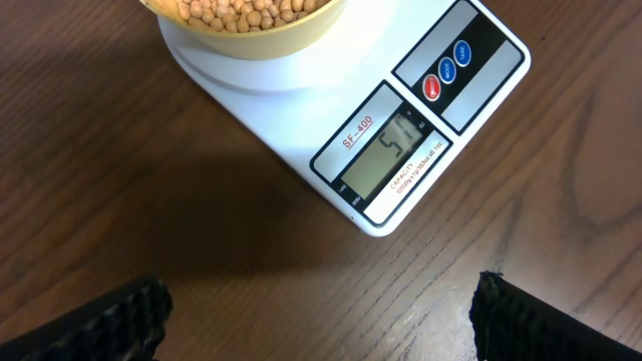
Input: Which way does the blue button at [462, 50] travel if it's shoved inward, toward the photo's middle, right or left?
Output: Left
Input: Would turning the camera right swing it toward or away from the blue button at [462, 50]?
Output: Toward
